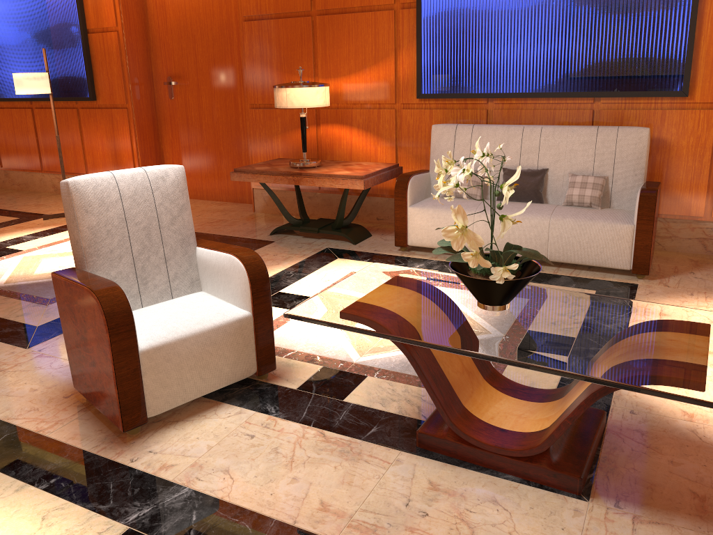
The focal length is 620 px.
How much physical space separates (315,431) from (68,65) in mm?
6064

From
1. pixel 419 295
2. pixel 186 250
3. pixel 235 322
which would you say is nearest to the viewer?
pixel 419 295

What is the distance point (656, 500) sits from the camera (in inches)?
78.2

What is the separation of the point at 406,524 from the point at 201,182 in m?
5.64

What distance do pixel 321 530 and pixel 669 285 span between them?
2.95 meters

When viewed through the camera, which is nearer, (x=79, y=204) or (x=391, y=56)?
(x=79, y=204)

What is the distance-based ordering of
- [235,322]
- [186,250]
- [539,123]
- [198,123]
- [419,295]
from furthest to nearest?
[198,123] → [539,123] → [186,250] → [235,322] → [419,295]

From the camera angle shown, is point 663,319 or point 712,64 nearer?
point 663,319

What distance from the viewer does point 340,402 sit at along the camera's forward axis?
2.63 m

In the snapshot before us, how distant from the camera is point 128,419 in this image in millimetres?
2375

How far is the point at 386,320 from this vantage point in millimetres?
2220

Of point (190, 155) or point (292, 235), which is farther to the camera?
point (190, 155)

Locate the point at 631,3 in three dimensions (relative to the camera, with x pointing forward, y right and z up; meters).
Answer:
(4.25, 1.89, 1.64)

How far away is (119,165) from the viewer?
6997 mm

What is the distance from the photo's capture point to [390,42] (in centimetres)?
516

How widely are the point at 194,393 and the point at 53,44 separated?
19.3ft

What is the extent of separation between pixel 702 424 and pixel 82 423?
2470mm

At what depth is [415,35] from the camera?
199 inches

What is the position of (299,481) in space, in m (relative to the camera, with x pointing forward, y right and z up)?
(2.13, -0.20, -0.82)

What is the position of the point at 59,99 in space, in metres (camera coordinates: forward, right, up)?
(7.10, -3.42, 1.65)

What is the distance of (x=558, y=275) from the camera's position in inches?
164

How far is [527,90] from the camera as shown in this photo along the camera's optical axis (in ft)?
15.4

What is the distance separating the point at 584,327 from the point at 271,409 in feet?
4.27
